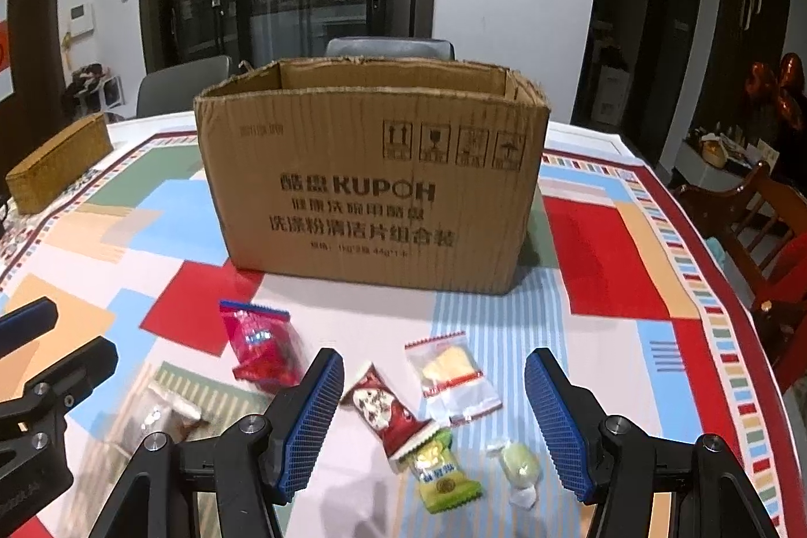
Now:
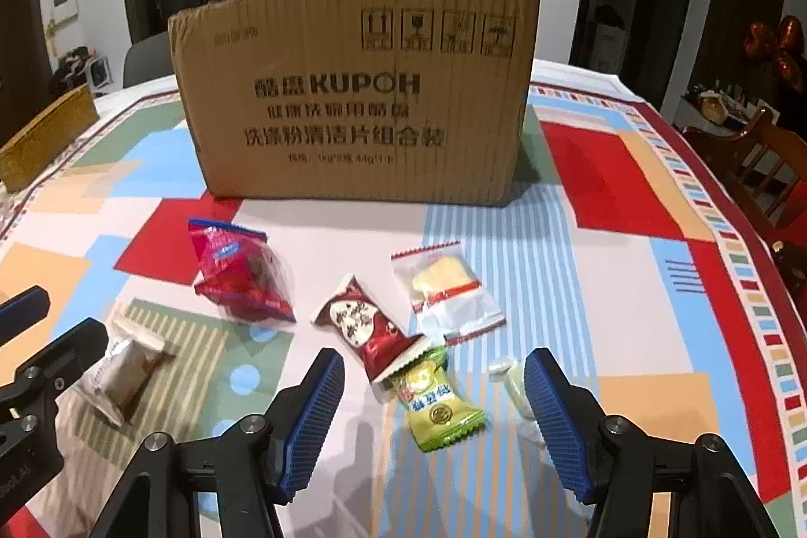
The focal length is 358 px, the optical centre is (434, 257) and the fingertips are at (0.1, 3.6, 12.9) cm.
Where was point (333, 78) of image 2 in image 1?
[355, 181]
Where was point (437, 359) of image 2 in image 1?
[444, 440]
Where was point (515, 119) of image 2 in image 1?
[520, 223]
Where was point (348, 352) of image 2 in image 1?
[369, 431]
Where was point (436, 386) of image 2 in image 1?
[443, 464]
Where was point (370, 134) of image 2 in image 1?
[387, 232]
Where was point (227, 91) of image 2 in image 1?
[253, 180]
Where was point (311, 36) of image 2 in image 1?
[335, 140]
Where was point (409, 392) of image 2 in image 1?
[420, 468]
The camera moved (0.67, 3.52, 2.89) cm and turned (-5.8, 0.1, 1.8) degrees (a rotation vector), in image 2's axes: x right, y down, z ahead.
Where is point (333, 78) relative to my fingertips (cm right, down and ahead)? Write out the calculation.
Match in image 1: (355, 181)
Lens distortion: too large to triangulate
Depth by eye ~ 18.1 cm
Right of the camera ~ -5.8 cm
Down from the camera ~ -10.3 cm
Offset = (right, down, depth) - fingertips = (-5.8, -10.3, 18.1) - (0.1, 3.6, 12.9) = (-5.9, -13.9, 5.2) cm
If I closed now, would that point be between the fingertips? no
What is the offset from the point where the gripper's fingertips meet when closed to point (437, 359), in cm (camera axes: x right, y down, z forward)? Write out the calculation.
Match in image 1: (444, 440)
Lens distortion: too large to triangulate
Depth by eye ~ 15.8 cm
Right of the camera = (x - centre x) * depth / focal length = (437 - 434) * 15.8 / 358 = 0.1 cm
Down from the camera = (y - centre y) * depth / focal length = (359 - 257) * 15.8 / 358 = 4.5 cm
Offset = (right, down, depth) - fingertips = (0.1, 4.5, 15.8) - (0.1, 3.6, 12.9) = (0.0, 0.9, 2.9) cm
If I closed now, would that point be between the fingertips? no
